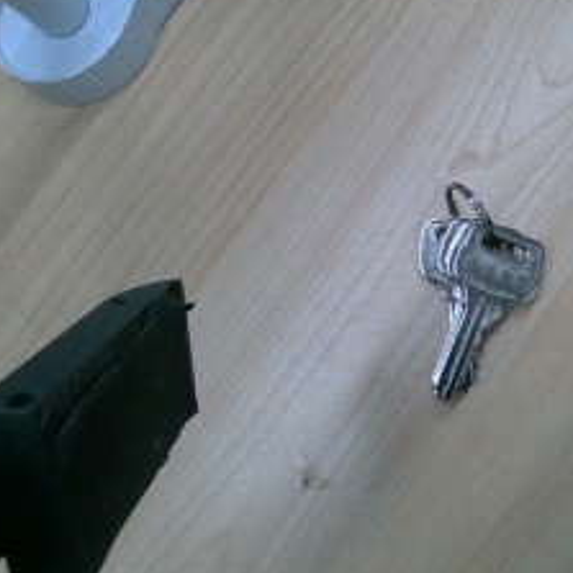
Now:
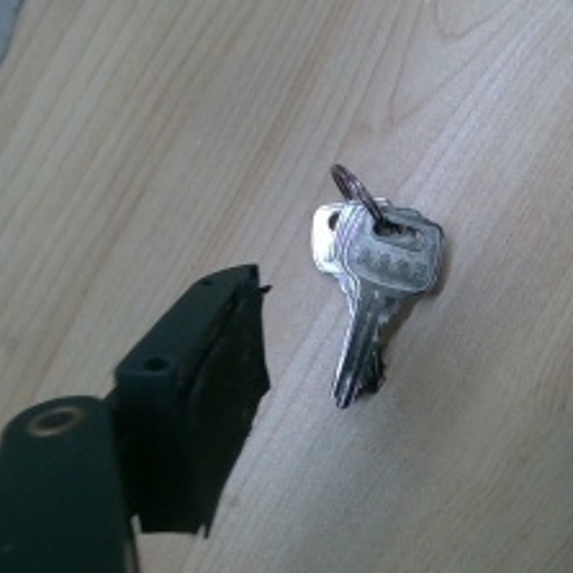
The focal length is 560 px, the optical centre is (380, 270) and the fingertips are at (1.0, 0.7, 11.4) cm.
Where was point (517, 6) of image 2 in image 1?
out of view
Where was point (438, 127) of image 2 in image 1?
[538, 160]
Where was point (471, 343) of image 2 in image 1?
[559, 352]
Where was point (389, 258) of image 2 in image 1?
[494, 268]
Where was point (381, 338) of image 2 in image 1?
[481, 340]
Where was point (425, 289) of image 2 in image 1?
[524, 299]
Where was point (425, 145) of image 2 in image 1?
[526, 175]
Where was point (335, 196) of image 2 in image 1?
[443, 212]
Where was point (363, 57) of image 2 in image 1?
[474, 96]
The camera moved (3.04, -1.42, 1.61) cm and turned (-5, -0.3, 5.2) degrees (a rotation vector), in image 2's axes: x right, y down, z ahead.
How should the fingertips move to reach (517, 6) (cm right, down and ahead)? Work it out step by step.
Same point in image 1: out of view, so can't triangulate
Estimated depth: about 15.3 cm
Right of the camera = (x - centre x) * depth / focal length = (517 - 380) * 15.3 / 560 = 3.7 cm
Down from the camera = (y - centre y) * depth / focal length = (6 - 270) * 15.3 / 560 = -7.2 cm
Offset = (right, down, depth) - fingertips = (3.7, -7.2, 15.3) - (1.0, 0.7, 11.4) = (2.7, -7.9, 3.9) cm
Between the fingers? no
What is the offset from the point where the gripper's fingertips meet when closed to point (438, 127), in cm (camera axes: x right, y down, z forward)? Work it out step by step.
Same point in image 1: (538, 160)
Lens distortion: small
With the camera's turn undone = (538, 160) rotated by (5, 0.3, -5.2) degrees = (532, 94)
Disparity in x = 532 - 438 = 94 px
Pixels from centre = 532 - 380 = 152 px
Depth = (focal length * move right - pixels from centre * move ahead) / disparity = (560 * 3.04 - 152 * 1.61) / 94 = (1702.4 - 244.72) / 94 = 1457.68 / 94 = 15.5 cm
Right of the camera = (x - centre x) * depth / focal length = (438 - 380) * 15.5 / 560 = 1.6 cm
Down from the camera = (y - centre y) * depth / focal length = (127 - 270) * 15.5 / 560 = -4.0 cm
Offset = (right, down, depth) - fingertips = (1.6, -4.0, 15.5) - (1.0, 0.7, 11.4) = (0.6, -4.7, 4.1) cm
Between the fingers? no
